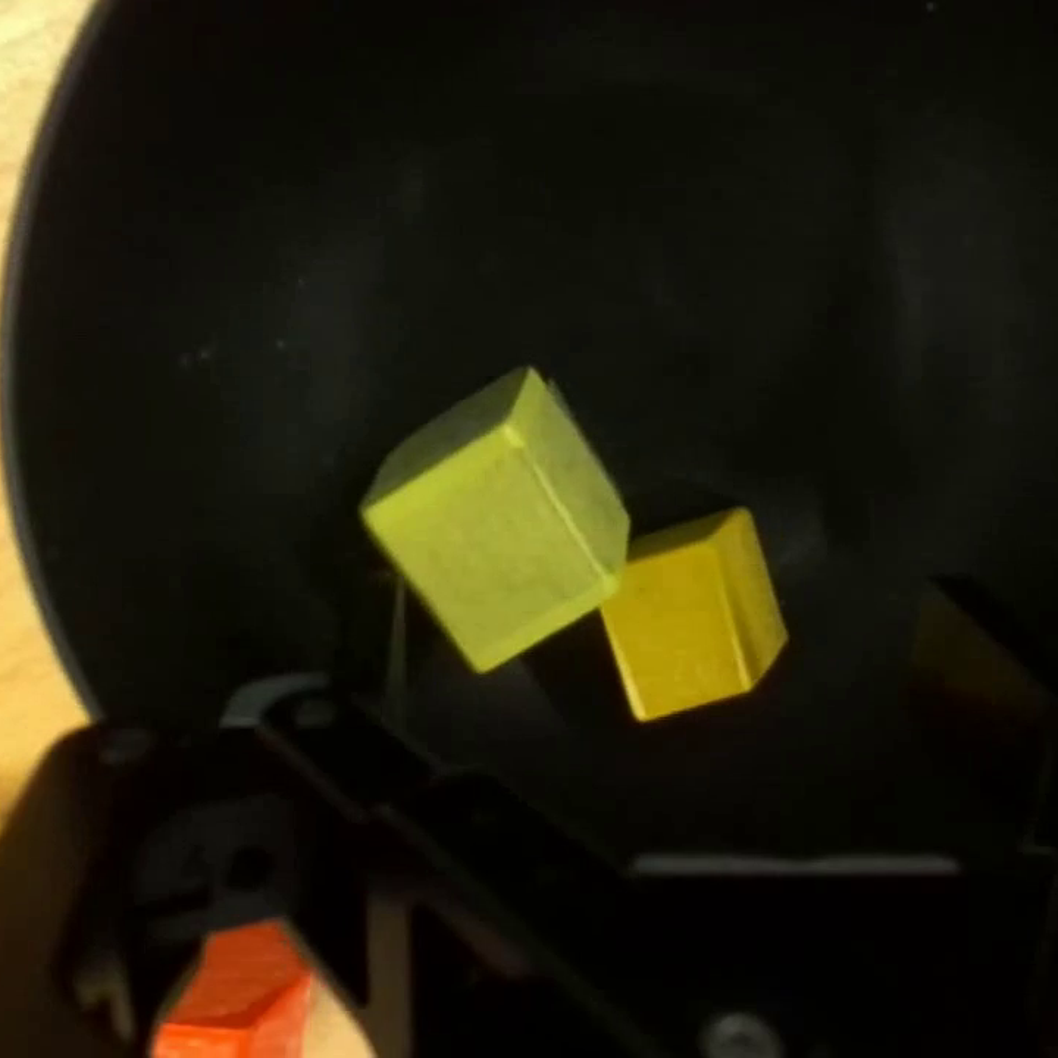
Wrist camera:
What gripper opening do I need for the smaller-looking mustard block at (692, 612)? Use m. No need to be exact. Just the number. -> 0.03
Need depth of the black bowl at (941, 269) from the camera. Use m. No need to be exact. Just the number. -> 0.17
